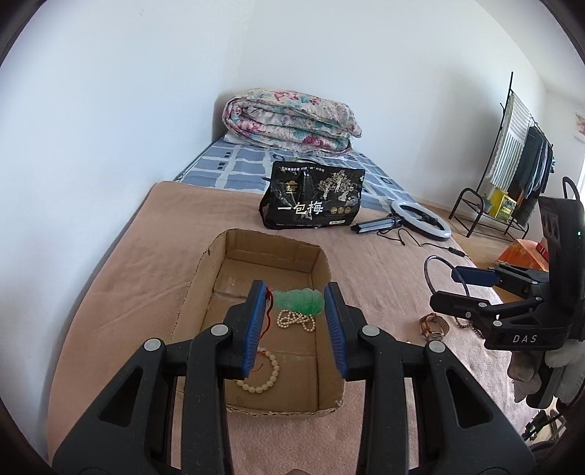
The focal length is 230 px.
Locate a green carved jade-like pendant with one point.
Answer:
[299,300]

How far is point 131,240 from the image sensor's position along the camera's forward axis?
1.147 feet

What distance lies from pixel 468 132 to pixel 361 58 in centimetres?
129.4

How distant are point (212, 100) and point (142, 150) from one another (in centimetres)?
63.4

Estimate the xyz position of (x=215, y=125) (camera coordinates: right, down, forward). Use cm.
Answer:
(-41.3, -55.5, 105.4)

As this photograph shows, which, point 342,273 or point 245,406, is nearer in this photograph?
point 245,406

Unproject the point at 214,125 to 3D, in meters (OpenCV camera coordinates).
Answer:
(-0.417, -0.553, 1.054)

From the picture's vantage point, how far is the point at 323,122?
42.75 inches

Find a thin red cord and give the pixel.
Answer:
[268,315]

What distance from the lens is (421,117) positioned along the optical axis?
1514mm

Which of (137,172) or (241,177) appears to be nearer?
(137,172)

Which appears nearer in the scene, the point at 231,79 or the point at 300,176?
the point at 300,176

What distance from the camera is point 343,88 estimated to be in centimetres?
138.6

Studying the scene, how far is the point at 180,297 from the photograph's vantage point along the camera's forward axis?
29.2 centimetres

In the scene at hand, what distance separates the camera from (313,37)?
3.756 ft

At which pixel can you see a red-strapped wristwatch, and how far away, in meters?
(434,327), 0.332 meters

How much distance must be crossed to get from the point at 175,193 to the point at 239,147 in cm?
62.0

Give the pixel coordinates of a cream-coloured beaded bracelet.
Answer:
(261,375)

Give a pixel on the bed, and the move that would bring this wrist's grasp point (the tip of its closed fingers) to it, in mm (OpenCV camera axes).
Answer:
(154, 233), offset (-274, -28, 254)

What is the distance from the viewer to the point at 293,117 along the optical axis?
1.065m

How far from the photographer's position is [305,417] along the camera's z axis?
16.5cm

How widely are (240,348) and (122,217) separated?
0.460 meters

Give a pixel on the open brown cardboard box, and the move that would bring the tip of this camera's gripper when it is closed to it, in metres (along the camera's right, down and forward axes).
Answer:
(193, 288), offset (-0.121, 0.036, 0.119)
